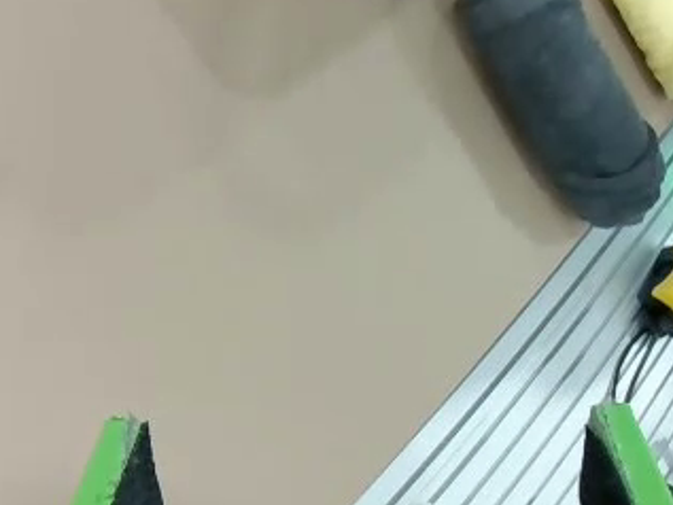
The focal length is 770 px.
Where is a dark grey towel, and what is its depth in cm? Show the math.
Pixel: (567, 105)
Edge pixels: (510, 117), (611, 67)
Size in the image = √((611 - 510)² + (117 - 67)²) = 113 px
Physical size ≈ 7.8 cm
Depth = focal length × physical size / size in the image = 770 × 7.8 / 113 = 53.2 cm
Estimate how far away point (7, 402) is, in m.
0.344
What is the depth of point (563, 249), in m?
0.552
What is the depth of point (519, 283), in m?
0.523
